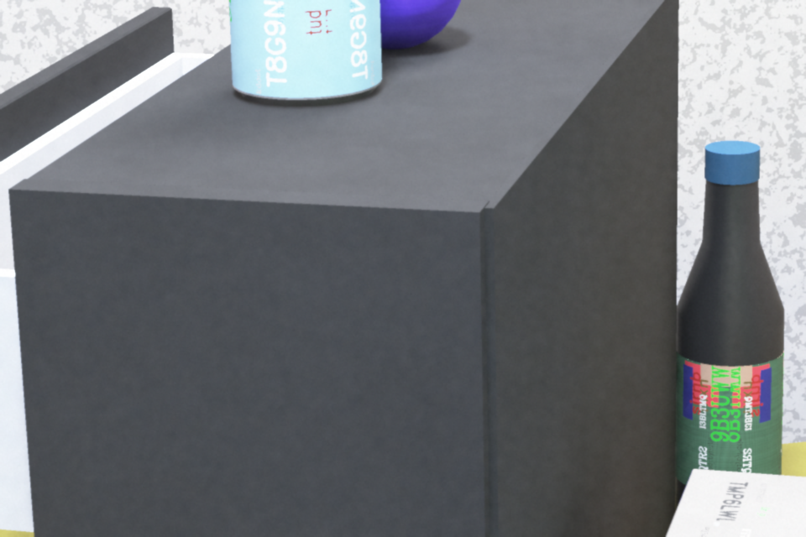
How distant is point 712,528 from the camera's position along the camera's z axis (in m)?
1.084

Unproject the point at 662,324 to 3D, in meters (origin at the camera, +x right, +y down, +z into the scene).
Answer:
(0.138, 0.030, 1.347)

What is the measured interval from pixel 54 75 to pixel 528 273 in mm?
344

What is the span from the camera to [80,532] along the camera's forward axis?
1.011m

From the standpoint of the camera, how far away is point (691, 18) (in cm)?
173.0

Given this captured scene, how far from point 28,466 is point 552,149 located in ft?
0.824

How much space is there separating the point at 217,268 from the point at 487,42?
0.292 meters

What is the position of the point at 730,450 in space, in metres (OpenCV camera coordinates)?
(0.181, 0.100, 1.397)

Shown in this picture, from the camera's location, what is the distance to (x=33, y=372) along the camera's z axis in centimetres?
99.5

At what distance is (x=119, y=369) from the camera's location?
0.985m

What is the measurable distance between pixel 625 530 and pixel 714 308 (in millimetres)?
168

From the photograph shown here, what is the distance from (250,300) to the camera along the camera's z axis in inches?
37.86

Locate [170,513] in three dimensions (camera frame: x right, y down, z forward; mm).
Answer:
(-92, 97, 998)

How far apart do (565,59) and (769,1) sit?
60.2cm

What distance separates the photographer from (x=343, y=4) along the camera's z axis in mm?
1081

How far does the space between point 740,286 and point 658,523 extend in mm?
136

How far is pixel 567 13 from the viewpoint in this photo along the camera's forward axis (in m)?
1.270

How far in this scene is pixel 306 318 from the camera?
37.71 inches
